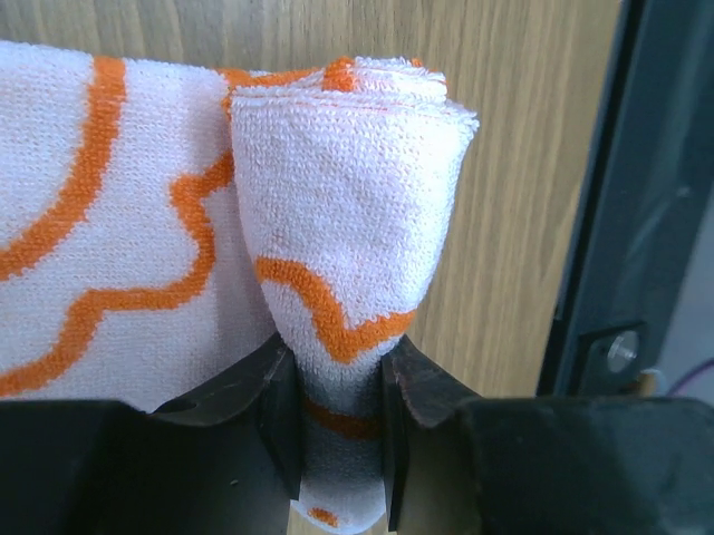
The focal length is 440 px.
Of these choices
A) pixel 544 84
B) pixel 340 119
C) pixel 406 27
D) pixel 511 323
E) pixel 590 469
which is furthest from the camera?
pixel 511 323

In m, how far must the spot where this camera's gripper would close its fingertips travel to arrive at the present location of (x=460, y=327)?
0.073

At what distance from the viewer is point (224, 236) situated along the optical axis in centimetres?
12.6

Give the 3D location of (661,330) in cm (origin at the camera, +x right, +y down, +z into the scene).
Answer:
(22.2, 4.2, 31.9)

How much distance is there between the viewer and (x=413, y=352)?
0.105 metres

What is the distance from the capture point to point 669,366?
0.349 m

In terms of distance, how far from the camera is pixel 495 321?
213 mm

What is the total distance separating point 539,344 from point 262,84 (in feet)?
0.665

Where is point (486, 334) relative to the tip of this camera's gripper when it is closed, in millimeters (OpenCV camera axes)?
(68, 14, 63)

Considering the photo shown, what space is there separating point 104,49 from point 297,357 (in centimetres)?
8.6

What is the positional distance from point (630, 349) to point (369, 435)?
0.263 metres

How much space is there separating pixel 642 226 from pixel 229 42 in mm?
251

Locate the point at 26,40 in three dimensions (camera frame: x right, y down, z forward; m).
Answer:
(-0.072, -0.050, 0.094)

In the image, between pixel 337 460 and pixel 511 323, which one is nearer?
pixel 337 460

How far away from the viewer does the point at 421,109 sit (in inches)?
3.50

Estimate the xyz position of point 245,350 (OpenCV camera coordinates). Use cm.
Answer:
(-3.7, 2.5, 14.2)

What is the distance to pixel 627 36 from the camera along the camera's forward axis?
0.663 feet

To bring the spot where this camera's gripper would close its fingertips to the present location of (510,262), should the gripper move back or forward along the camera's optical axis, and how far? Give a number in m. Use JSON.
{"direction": "forward", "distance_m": 0.055}

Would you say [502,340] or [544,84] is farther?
[502,340]

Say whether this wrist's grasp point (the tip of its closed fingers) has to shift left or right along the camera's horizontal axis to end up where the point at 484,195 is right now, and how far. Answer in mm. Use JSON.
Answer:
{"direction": "right", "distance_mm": 58}

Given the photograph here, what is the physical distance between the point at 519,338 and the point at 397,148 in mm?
169

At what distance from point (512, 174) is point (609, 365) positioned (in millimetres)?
179

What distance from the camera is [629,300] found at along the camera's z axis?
0.914 ft

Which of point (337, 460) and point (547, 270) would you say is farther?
point (547, 270)

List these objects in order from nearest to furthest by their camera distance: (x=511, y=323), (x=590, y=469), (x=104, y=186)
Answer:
(x=590, y=469) → (x=104, y=186) → (x=511, y=323)

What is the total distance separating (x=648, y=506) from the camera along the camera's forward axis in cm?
2.9

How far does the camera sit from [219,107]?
114 millimetres
